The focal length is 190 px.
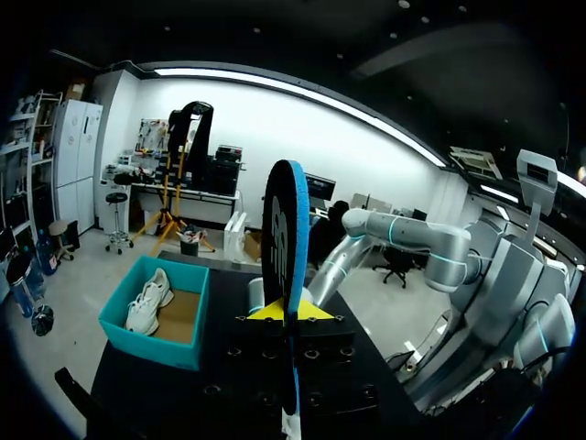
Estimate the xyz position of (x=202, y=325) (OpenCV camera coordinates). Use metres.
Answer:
(-0.287, 0.327, 0.518)

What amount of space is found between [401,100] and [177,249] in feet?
14.541

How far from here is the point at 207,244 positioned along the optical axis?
245.2 centimetres

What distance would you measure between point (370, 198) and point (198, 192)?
293.6 cm

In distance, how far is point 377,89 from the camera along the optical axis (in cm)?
249.1

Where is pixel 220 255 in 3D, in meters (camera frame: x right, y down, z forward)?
(-0.950, 0.407, 2.436)

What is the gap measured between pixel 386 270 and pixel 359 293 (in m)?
1.239

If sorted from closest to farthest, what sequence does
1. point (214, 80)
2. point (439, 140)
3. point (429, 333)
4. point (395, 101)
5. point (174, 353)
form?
point (174, 353) → point (429, 333) → point (214, 80) → point (395, 101) → point (439, 140)

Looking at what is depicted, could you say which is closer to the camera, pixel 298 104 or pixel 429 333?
pixel 429 333

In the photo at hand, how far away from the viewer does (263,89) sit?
8.268 feet

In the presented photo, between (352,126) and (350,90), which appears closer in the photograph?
(350,90)

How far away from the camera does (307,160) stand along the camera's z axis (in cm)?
306.1

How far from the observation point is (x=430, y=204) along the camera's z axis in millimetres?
4034

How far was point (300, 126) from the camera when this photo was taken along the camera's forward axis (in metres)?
2.849

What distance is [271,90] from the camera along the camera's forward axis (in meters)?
2.554

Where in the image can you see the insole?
(287, 233)

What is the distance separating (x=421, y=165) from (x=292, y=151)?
10.135 ft

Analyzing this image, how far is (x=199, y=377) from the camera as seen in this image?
0.372 metres
